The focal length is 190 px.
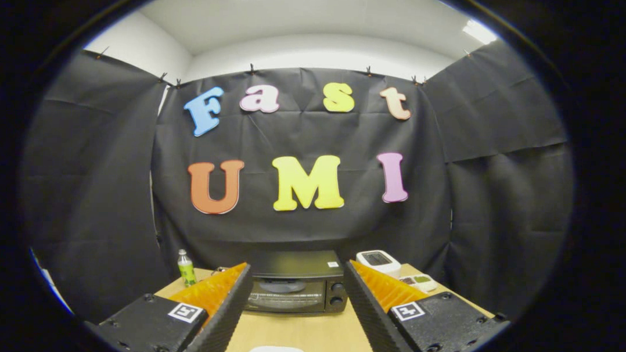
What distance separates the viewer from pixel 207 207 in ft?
2.700

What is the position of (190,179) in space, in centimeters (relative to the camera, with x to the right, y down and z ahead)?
(-66.6, 0.9, 86.5)

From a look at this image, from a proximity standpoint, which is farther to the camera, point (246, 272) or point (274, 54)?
point (274, 54)

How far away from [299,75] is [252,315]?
1.459 m

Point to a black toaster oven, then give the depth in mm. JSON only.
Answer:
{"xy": [296, 284], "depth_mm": 409}

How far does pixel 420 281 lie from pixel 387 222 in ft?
1.385

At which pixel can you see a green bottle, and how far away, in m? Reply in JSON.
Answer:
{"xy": [187, 268], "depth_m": 0.498}

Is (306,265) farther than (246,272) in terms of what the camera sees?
Yes

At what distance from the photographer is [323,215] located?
88.4 centimetres

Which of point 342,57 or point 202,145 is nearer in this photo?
point 202,145

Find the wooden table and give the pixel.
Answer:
(329,336)

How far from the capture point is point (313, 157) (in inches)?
38.45

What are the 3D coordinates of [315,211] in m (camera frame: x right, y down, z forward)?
(0.014, 0.194, 0.890)

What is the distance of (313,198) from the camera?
2.983ft

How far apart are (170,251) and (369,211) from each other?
3.760 ft

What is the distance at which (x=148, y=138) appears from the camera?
756mm

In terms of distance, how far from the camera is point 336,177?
95.3 cm

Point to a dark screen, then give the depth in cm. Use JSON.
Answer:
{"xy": [378, 261], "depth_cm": 56.5}

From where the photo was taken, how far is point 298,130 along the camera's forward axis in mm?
999

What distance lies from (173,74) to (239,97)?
78.8cm

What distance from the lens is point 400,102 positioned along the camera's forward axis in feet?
3.504
